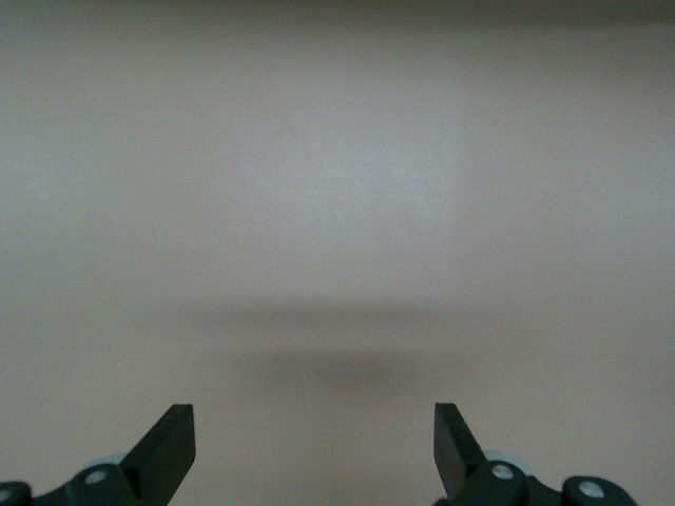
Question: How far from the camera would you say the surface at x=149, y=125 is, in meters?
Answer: 0.518

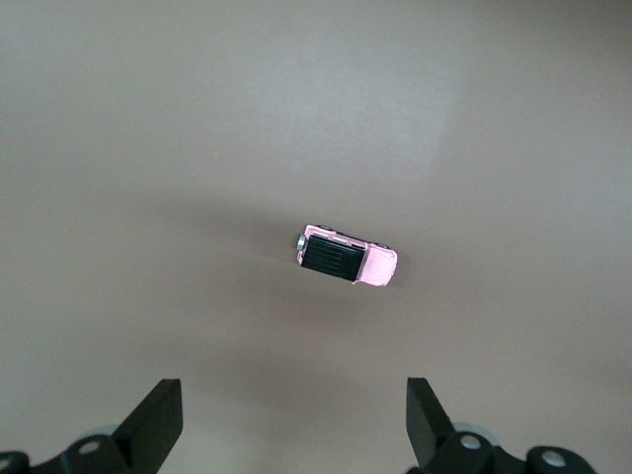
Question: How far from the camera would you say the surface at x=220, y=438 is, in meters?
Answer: 0.572

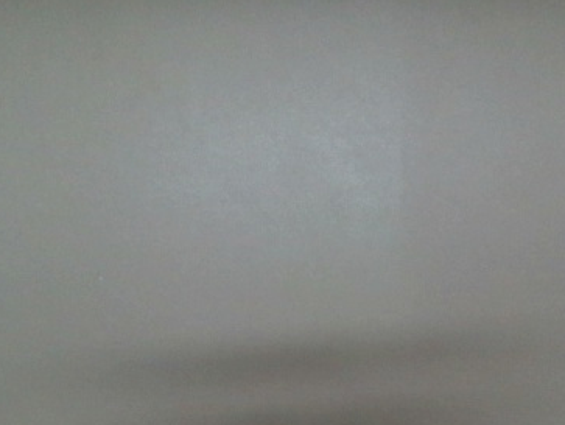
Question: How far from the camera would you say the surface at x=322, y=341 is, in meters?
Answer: 0.528

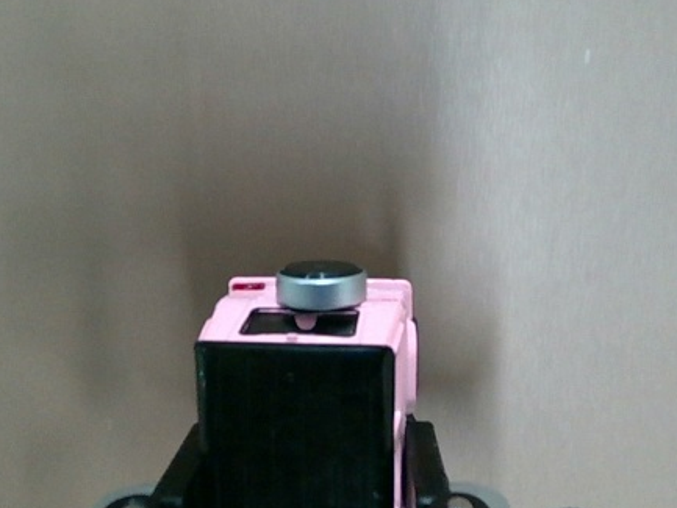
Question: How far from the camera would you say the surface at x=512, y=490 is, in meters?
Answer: 0.174

